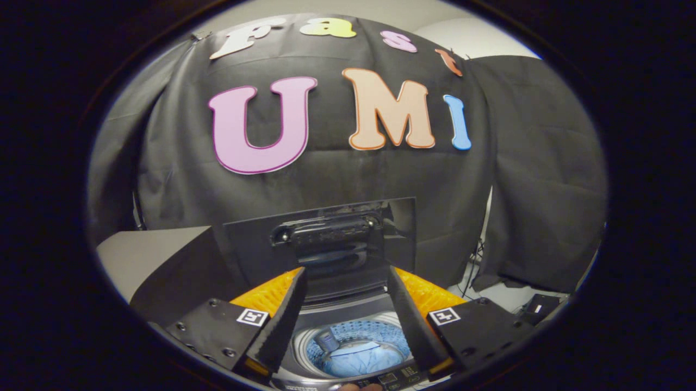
Query: Guess how far the washing machine located at (x=348, y=312) is from the lens. Reply in plain English.
Result: The washing machine located at (x=348, y=312) sits about 30.0 centimetres away.
Query: Guess how far the point at (x=407, y=192) is from the lens. Reply in plain English.
Result: The point at (x=407, y=192) sits about 54.3 centimetres away.
Query: Guess how far the point at (x=385, y=253) is from the lens. Reply in plain English.
Result: The point at (x=385, y=253) sits about 32.9 centimetres away.
Query: Guess how far the point at (x=477, y=244) is from the lens. Reply in plain English.
Result: The point at (x=477, y=244) sits about 78.6 centimetres away.
Query: Guess how far the point at (x=331, y=140) is from the lens. Reply in plain English.
Result: The point at (x=331, y=140) sits about 43.4 centimetres away.
Query: Guess how far the point at (x=494, y=139) is from the lens. Reply in plain English.
Result: The point at (x=494, y=139) sits about 65.7 centimetres away.
Query: How far is the point at (x=371, y=303) from where the picture was taken? Reply in plain English.
Result: The point at (x=371, y=303) sits about 31.1 centimetres away.
